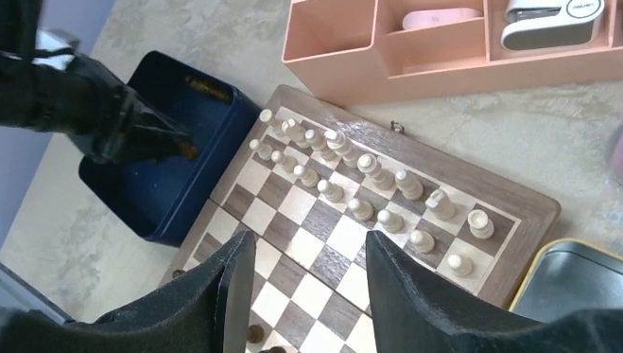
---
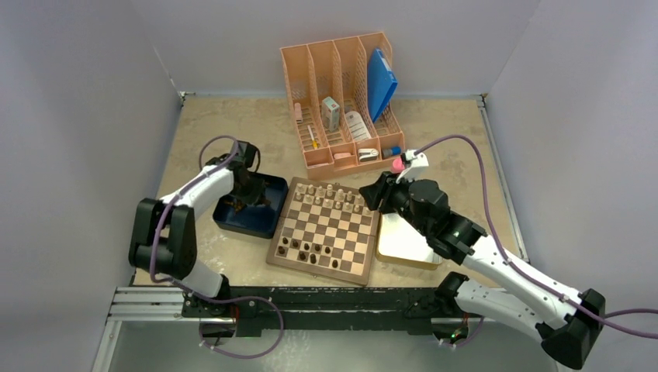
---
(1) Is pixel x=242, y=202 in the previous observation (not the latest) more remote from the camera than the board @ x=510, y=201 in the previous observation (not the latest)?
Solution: yes
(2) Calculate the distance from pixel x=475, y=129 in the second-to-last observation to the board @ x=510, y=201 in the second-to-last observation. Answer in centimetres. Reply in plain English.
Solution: About 8.1 centimeters, straight-line.
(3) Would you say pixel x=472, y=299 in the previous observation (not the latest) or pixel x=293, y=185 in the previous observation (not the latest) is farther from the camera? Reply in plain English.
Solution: I think pixel x=293, y=185 in the previous observation (not the latest).
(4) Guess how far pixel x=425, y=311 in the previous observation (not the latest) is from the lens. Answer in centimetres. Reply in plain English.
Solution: 7.5 centimeters.
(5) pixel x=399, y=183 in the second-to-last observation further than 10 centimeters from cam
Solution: yes
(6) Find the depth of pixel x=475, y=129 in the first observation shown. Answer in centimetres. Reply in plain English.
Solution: Approximately 35.3 centimeters.
